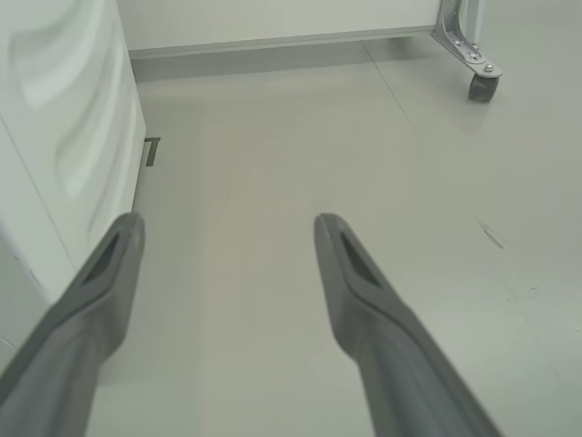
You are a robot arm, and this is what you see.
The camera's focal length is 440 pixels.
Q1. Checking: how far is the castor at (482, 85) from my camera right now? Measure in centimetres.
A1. The castor at (482, 85) sits about 84.4 centimetres away.

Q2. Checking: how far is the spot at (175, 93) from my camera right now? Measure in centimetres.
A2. The spot at (175, 93) sits about 92.5 centimetres away.

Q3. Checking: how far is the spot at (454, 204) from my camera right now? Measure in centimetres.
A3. The spot at (454, 204) sits about 64.9 centimetres away.

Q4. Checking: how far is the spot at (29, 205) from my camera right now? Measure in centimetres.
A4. The spot at (29, 205) sits about 28.9 centimetres away.

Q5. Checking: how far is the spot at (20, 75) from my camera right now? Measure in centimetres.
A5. The spot at (20, 75) sits about 29.2 centimetres away.

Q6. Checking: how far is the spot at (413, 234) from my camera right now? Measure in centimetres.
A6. The spot at (413, 234) sits about 60.2 centimetres away.

